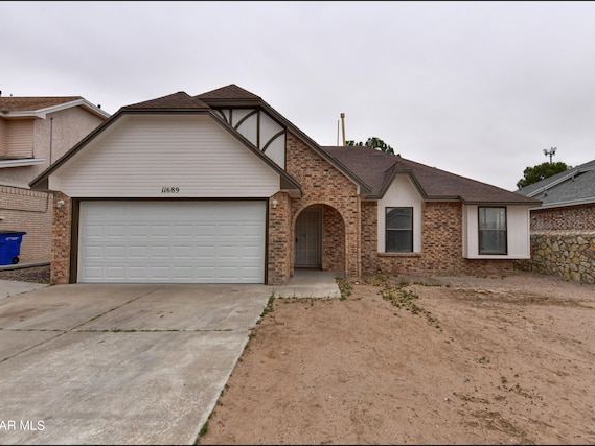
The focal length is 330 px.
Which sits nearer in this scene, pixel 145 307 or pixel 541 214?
pixel 541 214

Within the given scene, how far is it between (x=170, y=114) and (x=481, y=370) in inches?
316

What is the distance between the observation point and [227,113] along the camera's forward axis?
32.7 ft

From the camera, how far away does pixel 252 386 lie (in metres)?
3.45

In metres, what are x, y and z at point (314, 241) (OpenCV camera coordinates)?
(0.63, 0.68, 12.21)

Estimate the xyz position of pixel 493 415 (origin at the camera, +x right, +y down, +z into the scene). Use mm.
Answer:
(1478, 1451, 2484)

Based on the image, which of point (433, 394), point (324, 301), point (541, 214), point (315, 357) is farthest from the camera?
point (324, 301)

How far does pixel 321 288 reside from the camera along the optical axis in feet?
27.1

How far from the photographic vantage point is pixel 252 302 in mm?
6872

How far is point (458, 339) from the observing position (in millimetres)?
4311

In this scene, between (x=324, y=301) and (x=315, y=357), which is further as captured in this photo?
(x=324, y=301)

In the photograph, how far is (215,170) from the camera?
8513 millimetres

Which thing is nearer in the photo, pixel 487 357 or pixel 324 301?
pixel 487 357

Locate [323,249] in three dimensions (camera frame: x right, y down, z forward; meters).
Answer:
(0.92, 0.90, 11.57)

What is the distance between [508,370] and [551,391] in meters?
0.83

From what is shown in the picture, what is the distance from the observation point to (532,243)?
231 cm

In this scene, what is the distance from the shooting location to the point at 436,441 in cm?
226

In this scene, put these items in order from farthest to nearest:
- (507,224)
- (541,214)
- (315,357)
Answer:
(507,224)
(315,357)
(541,214)

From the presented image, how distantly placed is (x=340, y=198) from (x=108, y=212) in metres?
6.27

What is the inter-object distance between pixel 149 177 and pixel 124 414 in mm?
6694

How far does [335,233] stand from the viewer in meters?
11.4

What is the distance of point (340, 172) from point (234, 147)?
10.6 feet

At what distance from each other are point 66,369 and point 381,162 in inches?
469
